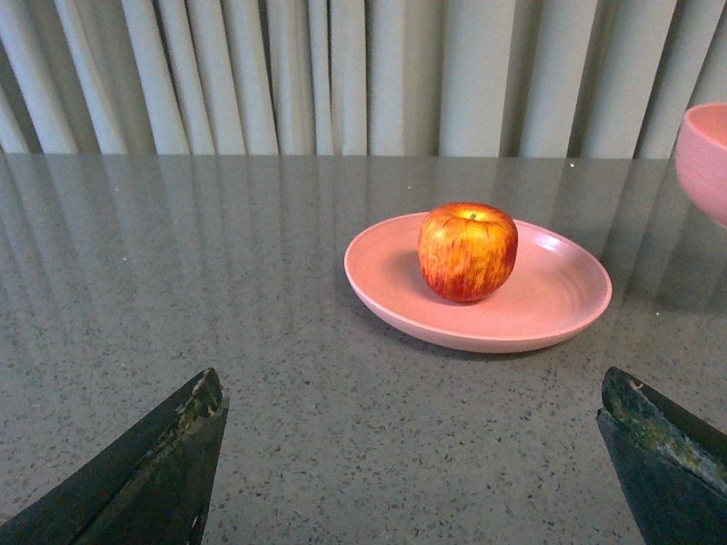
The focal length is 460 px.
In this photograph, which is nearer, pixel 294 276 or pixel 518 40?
pixel 294 276

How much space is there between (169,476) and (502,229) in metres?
0.266

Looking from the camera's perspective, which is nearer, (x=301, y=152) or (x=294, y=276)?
(x=294, y=276)

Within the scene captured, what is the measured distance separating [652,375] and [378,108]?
1.775 ft

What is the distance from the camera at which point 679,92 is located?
65.8cm

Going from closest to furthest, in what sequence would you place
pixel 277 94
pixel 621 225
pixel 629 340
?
pixel 629 340 → pixel 621 225 → pixel 277 94

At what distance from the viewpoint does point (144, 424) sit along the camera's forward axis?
78mm

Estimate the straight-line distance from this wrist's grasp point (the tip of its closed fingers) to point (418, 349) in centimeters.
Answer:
19.0

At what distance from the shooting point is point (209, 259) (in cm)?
40.1

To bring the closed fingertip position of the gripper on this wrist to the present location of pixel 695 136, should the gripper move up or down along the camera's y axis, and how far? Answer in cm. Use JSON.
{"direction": "up", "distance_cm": 10.5}

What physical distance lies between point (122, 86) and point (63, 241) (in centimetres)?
35.4

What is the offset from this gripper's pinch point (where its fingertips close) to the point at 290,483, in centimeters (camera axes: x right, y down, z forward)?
(-4.2, 7.1, 10.3)

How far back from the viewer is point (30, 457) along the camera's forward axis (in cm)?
21.7

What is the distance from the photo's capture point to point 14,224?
470 millimetres

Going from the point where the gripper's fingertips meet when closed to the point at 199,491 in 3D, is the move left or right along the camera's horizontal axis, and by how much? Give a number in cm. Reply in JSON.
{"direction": "left", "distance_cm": 4.1}

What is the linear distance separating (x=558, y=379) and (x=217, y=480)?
0.193 m

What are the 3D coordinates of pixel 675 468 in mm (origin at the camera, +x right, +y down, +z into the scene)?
(54, 32, 77)

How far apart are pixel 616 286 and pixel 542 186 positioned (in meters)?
0.266

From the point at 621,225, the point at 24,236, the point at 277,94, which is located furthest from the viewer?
the point at 277,94

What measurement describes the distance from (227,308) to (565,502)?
243 millimetres

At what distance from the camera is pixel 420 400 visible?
250 mm

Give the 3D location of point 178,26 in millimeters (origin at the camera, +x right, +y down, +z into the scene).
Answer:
(-248, -340, 605)

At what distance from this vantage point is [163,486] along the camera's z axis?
0.242ft

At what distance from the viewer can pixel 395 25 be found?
0.617 metres

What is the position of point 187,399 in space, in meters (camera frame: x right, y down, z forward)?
(-0.033, 0.022, 0.084)

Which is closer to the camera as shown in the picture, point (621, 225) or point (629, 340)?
point (629, 340)

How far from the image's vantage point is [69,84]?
67.2 cm
